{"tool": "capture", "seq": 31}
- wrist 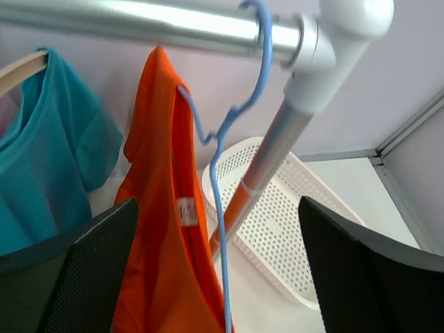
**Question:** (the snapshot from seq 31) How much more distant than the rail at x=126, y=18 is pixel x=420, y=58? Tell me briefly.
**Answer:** Close to 48.2 centimetres.

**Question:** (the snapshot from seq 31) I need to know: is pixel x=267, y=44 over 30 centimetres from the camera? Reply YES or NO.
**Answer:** NO

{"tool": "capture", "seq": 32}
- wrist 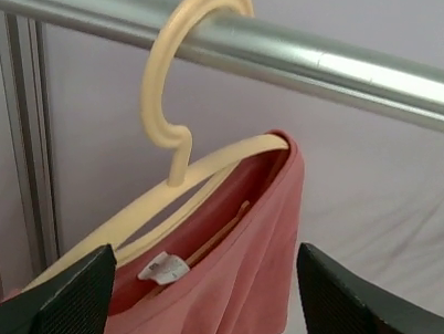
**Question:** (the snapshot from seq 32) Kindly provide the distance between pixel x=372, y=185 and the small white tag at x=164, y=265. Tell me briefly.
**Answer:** Roughly 27.8 centimetres in a straight line.

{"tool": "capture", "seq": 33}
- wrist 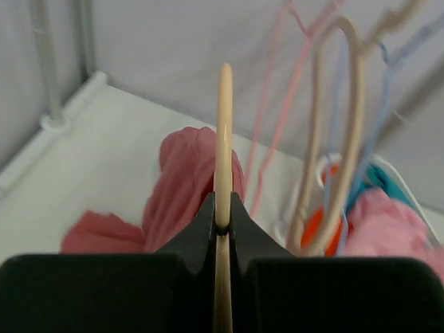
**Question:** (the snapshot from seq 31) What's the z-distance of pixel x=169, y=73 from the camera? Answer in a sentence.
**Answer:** The camera is 29.6 centimetres from pixel x=169, y=73.

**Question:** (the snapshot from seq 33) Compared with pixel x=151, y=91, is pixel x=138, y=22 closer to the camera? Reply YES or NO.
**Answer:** YES

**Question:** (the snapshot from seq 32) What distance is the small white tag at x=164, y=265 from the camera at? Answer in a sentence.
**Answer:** The small white tag at x=164, y=265 sits about 23.0 centimetres away.

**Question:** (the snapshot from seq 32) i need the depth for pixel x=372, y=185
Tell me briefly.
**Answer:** About 43.7 centimetres.

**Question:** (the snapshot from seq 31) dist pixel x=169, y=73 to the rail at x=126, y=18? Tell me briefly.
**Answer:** About 18.4 centimetres apart.

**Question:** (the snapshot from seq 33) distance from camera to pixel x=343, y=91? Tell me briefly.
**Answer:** Roughly 64.0 centimetres from the viewpoint.

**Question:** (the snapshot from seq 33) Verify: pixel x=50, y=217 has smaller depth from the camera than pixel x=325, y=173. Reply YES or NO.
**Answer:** YES

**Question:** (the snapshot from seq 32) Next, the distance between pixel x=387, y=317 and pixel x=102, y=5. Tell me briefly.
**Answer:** roughly 13.1 centimetres

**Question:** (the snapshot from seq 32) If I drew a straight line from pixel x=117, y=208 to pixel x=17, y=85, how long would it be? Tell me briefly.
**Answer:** Best guess: 17.3 centimetres.

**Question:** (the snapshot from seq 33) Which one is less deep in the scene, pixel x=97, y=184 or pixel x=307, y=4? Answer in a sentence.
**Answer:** It's pixel x=307, y=4.

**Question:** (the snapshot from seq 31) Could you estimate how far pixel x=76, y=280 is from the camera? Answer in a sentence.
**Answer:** It's 8.7 centimetres away.

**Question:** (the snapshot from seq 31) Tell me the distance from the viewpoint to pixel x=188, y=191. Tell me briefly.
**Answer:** Roughly 28.2 centimetres from the viewpoint.

